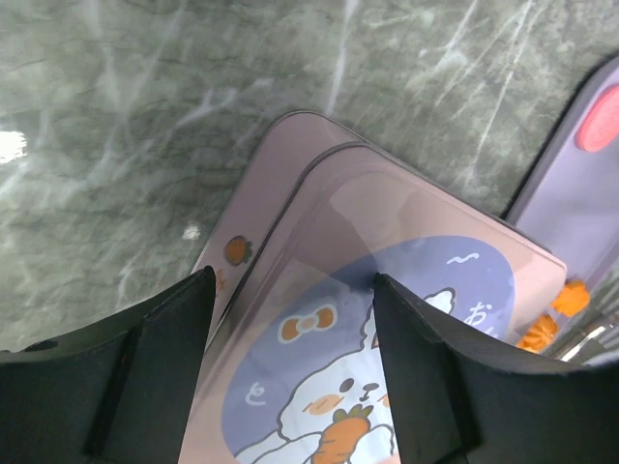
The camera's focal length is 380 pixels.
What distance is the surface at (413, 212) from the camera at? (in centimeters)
Approx. 14 centimeters
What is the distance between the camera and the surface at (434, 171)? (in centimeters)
Approx. 22 centimeters
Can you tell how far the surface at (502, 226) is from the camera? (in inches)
Approx. 7 inches
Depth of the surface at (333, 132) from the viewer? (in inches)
Approx. 6 inches
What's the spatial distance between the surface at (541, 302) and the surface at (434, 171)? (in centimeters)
Approx. 10 centimeters
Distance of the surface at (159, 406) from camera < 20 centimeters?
Yes
